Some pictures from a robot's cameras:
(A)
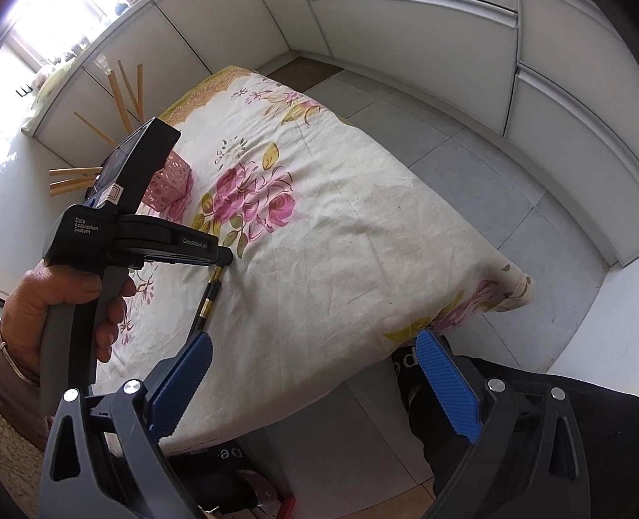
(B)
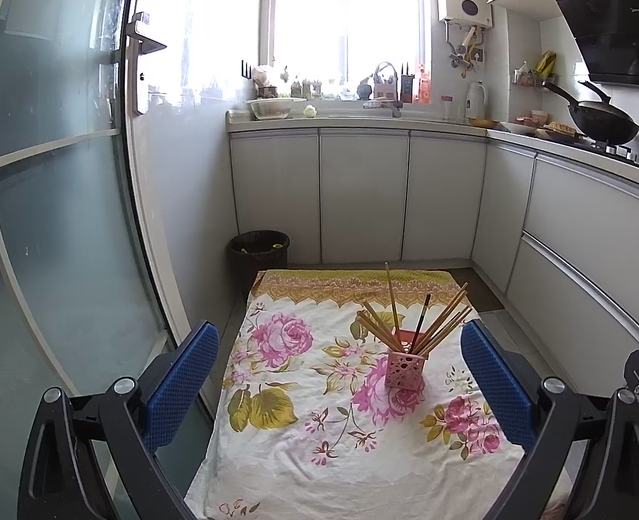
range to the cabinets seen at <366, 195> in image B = 133.0cm
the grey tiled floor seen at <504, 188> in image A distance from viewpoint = 48.6cm
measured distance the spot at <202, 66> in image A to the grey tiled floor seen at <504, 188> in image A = 126.9cm
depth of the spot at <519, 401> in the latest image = 6.4cm
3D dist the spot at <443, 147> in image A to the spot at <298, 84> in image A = 72.6cm
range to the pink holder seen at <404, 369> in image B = 51.9cm
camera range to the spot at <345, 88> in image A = 81.5cm
